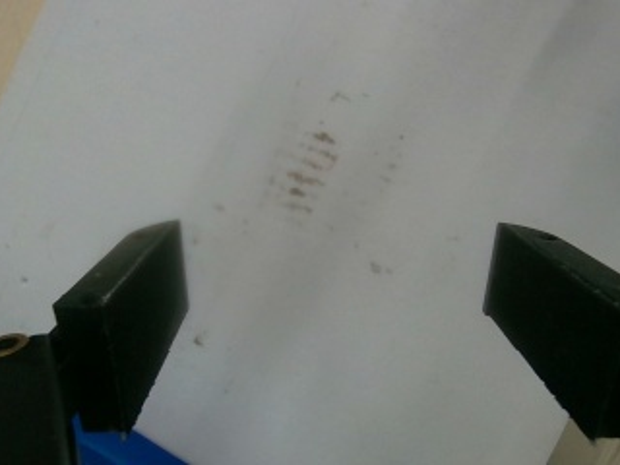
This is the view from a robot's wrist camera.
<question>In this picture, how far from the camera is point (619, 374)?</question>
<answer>6.9 cm</answer>
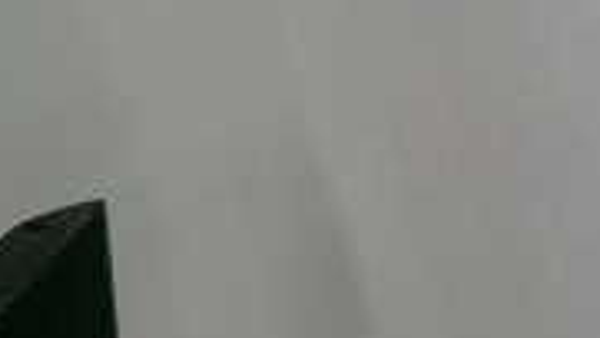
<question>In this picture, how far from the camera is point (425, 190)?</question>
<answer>22.5 cm</answer>
